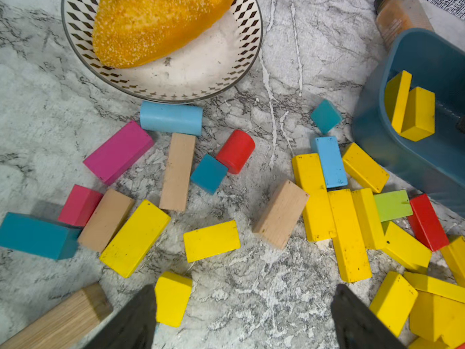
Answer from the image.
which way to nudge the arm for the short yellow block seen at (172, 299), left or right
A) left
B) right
A) left
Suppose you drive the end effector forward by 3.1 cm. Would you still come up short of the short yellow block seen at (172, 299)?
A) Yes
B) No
A) Yes
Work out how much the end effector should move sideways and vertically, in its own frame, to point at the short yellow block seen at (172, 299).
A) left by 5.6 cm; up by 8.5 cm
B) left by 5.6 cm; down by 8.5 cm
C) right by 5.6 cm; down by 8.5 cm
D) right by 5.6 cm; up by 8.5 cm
B) left by 5.6 cm; down by 8.5 cm
